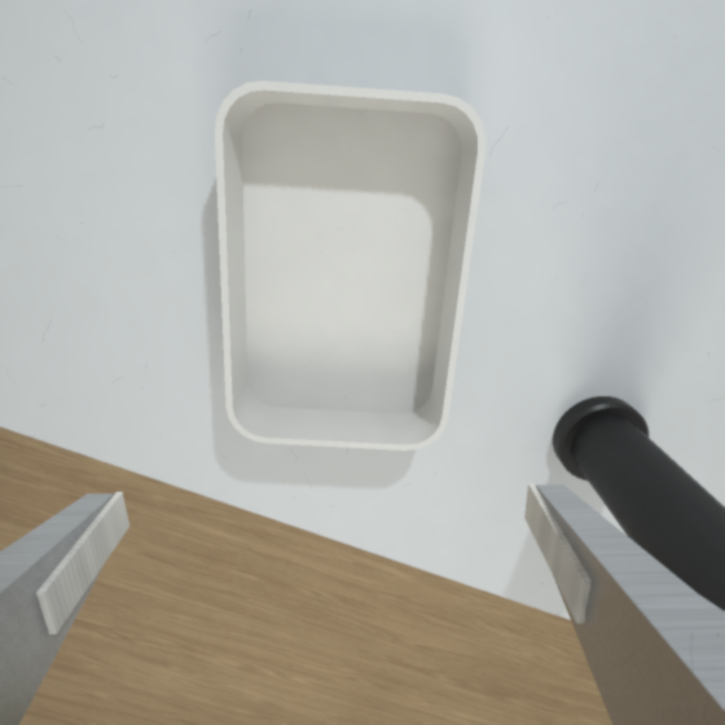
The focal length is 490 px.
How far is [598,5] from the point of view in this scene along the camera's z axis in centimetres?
37.2

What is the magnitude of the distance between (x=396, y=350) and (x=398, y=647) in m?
1.550

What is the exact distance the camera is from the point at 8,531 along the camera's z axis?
1.478 metres

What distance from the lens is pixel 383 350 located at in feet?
1.531

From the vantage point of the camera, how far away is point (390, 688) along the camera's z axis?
1731 mm

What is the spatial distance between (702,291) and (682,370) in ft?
0.258

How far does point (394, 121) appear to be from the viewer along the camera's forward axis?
1.301 ft

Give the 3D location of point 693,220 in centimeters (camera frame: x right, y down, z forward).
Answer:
(29.1, -12.5, 42.9)

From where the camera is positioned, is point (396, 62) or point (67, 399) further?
point (67, 399)

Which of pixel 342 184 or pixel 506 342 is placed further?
pixel 506 342

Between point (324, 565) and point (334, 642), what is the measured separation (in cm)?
33.5

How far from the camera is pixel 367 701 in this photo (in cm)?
175.4

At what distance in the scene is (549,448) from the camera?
0.510 m

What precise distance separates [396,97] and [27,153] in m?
0.310

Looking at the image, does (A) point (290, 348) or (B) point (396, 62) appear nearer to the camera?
(B) point (396, 62)

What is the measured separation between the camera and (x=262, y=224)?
0.425m

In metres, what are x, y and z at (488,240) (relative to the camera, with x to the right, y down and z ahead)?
(0.112, -0.109, 0.434)
